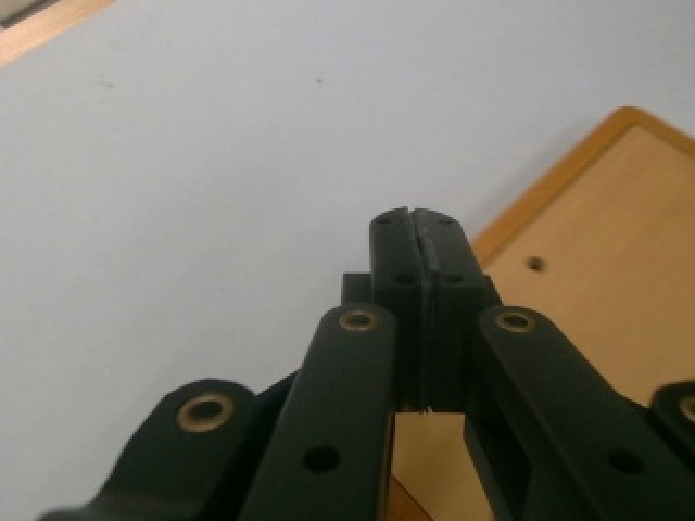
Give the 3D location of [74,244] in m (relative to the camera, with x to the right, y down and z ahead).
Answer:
(-0.106, -0.006, 0.191)

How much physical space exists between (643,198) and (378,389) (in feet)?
0.552

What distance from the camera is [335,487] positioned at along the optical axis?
0.049 meters

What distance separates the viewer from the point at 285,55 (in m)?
0.238

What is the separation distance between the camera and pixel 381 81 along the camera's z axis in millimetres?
224

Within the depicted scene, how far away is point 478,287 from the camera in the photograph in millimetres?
84

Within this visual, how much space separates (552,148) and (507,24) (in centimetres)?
8.4

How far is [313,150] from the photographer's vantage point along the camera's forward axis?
0.206 meters

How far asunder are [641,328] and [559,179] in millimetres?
67

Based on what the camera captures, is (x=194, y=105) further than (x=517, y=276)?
Yes

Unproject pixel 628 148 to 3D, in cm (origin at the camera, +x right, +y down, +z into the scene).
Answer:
(12.0, -4.8, 19.2)

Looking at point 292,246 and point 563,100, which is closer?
point 292,246

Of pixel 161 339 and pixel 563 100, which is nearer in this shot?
pixel 161 339

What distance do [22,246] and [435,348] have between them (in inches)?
7.02

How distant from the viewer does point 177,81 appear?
0.234 m

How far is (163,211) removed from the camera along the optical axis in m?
0.195

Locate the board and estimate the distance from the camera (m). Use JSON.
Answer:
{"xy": [654, 294], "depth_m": 0.160}

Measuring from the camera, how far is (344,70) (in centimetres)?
22.9
